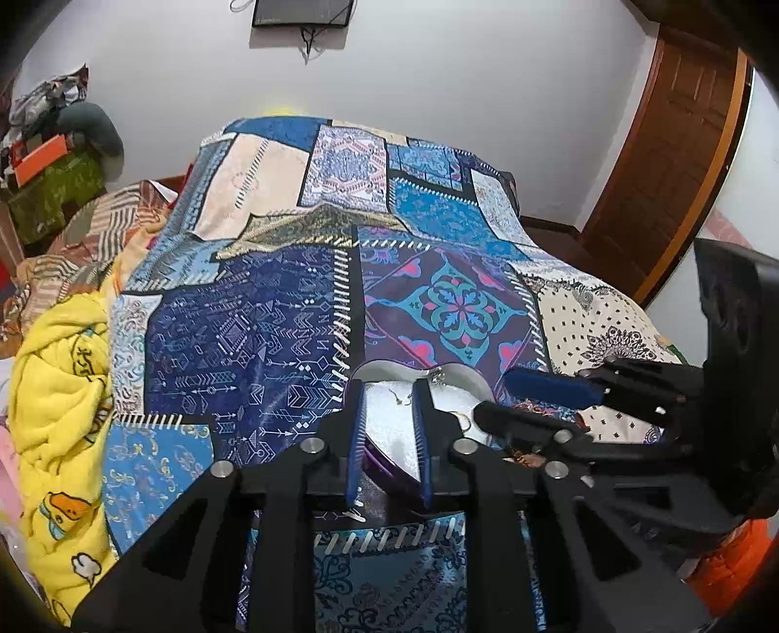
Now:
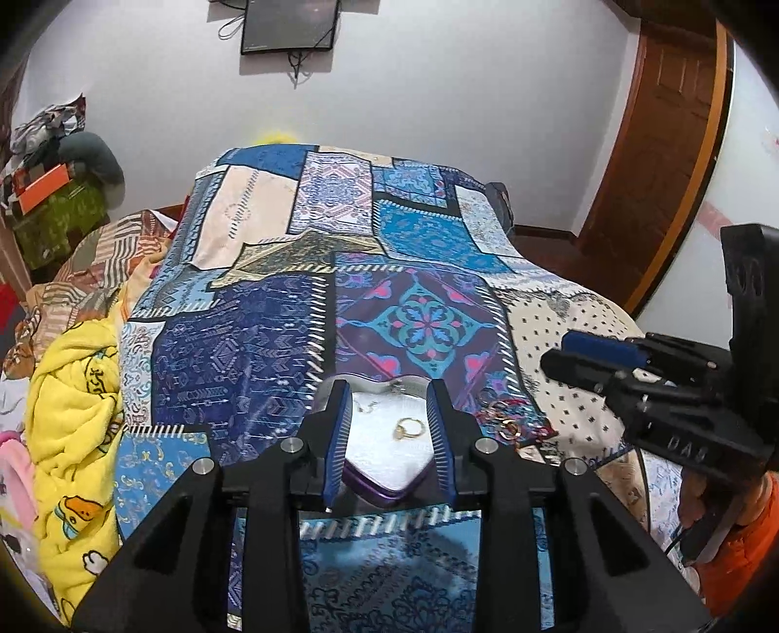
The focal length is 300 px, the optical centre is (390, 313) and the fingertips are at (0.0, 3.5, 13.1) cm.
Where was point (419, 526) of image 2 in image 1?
[464, 532]
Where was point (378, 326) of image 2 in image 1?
[409, 307]
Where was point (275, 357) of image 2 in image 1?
[294, 338]
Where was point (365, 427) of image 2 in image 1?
[404, 421]
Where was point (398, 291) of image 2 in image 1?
[428, 270]
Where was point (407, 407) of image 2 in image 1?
[448, 399]
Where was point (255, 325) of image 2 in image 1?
[270, 301]
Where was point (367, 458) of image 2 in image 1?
[411, 459]
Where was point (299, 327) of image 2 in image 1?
[321, 305]
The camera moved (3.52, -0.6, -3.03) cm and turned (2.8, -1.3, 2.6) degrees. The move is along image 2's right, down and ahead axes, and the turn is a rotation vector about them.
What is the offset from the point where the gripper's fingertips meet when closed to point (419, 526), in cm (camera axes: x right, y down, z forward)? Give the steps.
Match in image 1: (464, 532)
Lens distortion: too large to triangulate
Depth ≈ 16.6 cm
Right of the camera ≈ 2.0 cm
Down from the camera ≈ 14.5 cm
Offset = (right, down, depth) - fingertips = (2.0, 14.5, 16.6) - (0.0, 3.5, 13.1) = (2.0, 11.0, 3.5) cm
If I closed now, would that point be between the fingertips? no
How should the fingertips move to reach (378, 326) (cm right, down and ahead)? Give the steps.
Match in image 1: (409, 307)
Lens distortion: small
With the camera's turn undone = (409, 307) rotated by (-2.8, 1.3, -2.6) degrees = (416, 321)
Parallax in x = 416 - 378 = 38 px
Pixels from centre = 416 - 390 = 26 px
Depth = (focal length × move right - pixels from centre × move ahead) / parallax = (300 × 3.52 - 26 × (-3.03)) / 38 = (1056 - (-78.78)) / 38 = 1134.78 / 38 = 29.9 cm
Right of the camera = (x - centre x) × depth / focal length = (378 - 390) × 29.9 / 300 = -1.2 cm
Down from the camera = (y - centre y) × depth / focal length = (326 - 313) × 29.9 / 300 = 1.3 cm
Offset = (right, down, depth) - fingertips = (-1.2, 1.3, 29.9) - (0.0, 3.5, 13.1) = (-1.2, -2.2, 16.8) cm
If I closed now, would that point be between the fingertips? no
